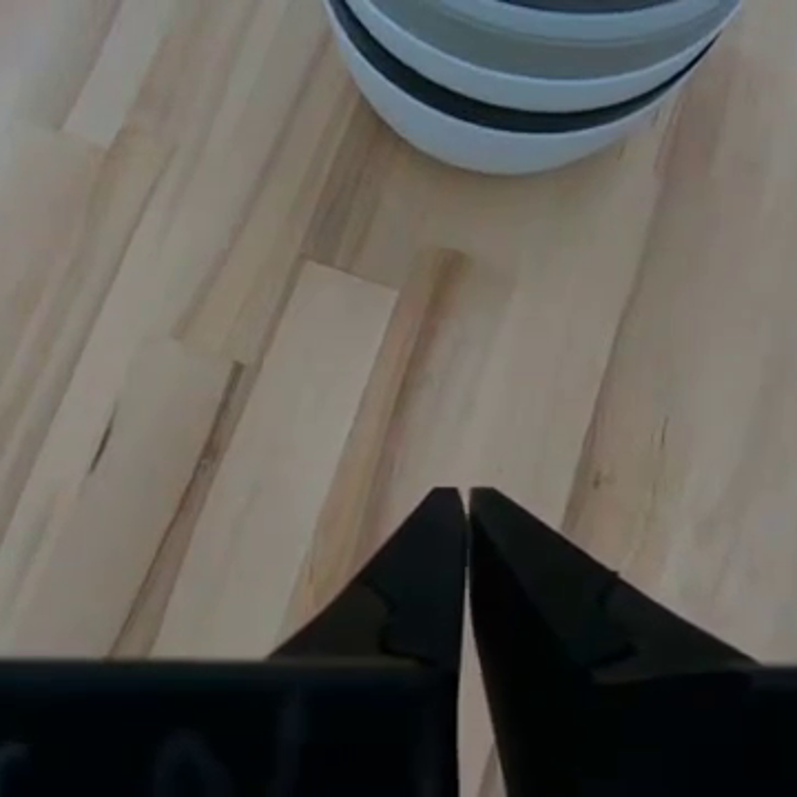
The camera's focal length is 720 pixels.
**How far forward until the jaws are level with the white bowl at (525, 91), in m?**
Roughly 0.158 meters.

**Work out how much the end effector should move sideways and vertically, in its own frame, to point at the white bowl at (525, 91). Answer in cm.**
Move the gripper 2.7 centimeters right and 7.2 centimeters up.

